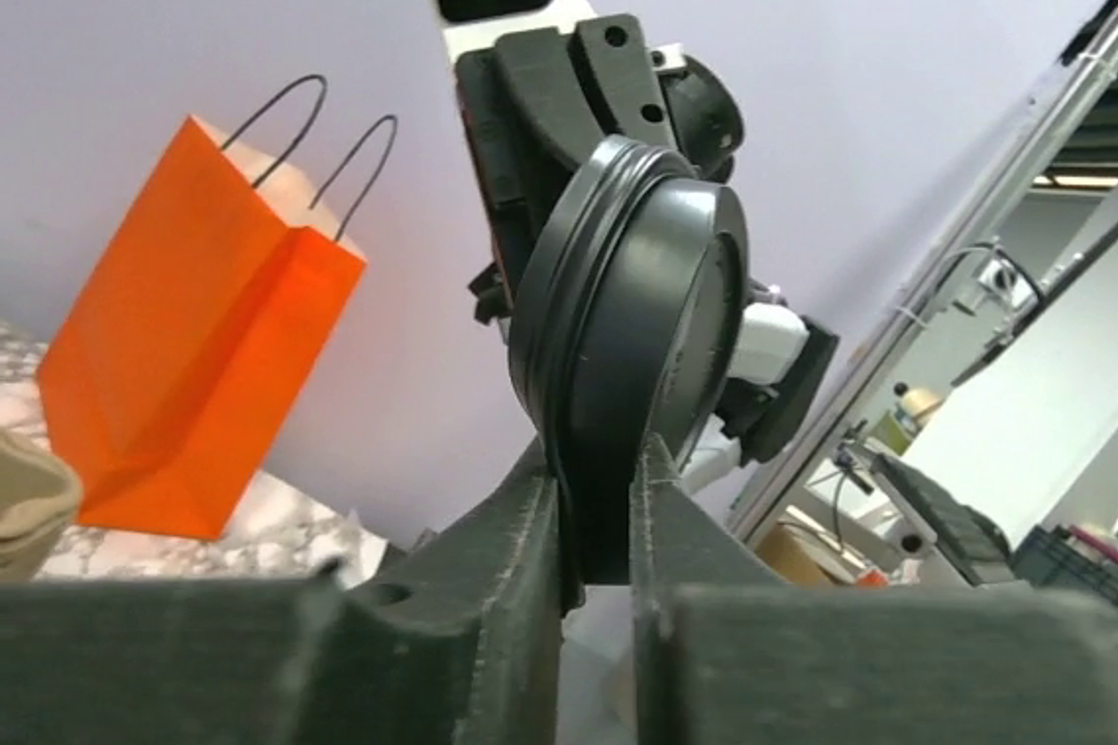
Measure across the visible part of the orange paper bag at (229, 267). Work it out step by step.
Actual span ~ 43.2 cm
Edge pixels: (90, 523), (325, 94)
Span in pixels = sqrt((325 - 90)**2 + (523 - 94)**2) = 489 px
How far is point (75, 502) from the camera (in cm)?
42.8
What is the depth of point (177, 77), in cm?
72.3
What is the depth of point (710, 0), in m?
0.759
